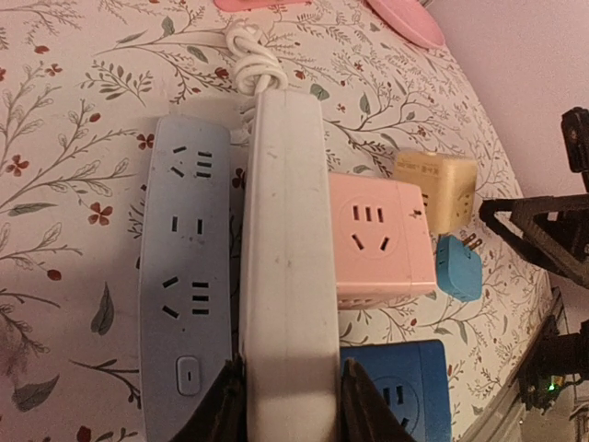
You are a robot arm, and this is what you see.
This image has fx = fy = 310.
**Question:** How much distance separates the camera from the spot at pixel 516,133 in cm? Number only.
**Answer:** 51.5

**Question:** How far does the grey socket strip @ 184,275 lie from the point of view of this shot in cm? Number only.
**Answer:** 13.5

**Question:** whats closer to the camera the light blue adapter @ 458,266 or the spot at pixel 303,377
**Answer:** spot at pixel 303,377

